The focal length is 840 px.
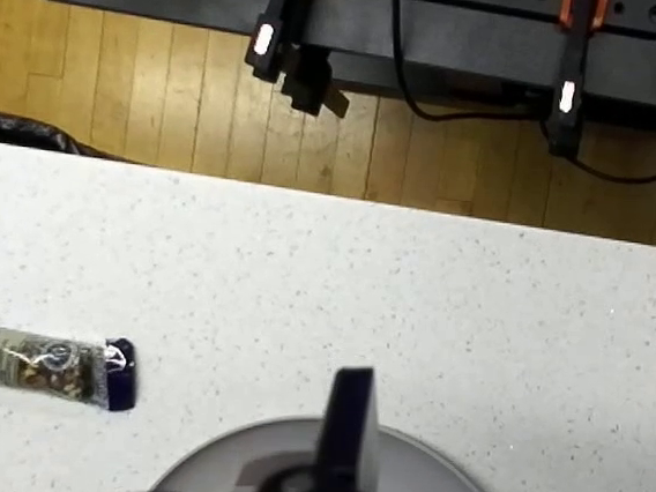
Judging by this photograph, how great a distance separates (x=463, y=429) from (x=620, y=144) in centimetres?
91.2

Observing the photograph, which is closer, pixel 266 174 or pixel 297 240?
pixel 297 240

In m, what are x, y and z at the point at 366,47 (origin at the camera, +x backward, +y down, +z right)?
(-0.587, -0.135, 0.028)

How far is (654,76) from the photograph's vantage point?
0.54 meters

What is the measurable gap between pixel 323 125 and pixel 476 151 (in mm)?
252

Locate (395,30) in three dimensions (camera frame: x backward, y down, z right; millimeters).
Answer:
(-575, -144, 46)

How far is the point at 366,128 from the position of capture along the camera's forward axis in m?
1.38

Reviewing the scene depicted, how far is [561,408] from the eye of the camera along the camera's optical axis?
48.8cm

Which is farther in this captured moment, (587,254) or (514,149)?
(514,149)

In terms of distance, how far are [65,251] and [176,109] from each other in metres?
0.94

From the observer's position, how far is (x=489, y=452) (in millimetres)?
498

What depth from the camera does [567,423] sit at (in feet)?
1.60

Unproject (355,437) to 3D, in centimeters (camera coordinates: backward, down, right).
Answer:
(-12.7, 2.9, 0.4)

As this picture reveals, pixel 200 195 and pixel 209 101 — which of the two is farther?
pixel 209 101

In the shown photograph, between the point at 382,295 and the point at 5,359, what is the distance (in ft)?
0.76

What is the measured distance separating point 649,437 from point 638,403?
2.2cm

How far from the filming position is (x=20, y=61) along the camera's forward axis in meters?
1.51

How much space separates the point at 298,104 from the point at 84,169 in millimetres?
193

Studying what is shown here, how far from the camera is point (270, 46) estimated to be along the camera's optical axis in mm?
555

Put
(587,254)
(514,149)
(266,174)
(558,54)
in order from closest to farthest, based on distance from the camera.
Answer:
(587,254) < (558,54) < (514,149) < (266,174)

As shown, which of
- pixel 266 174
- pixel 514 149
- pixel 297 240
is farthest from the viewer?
pixel 266 174

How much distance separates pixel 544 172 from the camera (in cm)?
131.9

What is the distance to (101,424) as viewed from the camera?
1.804 ft
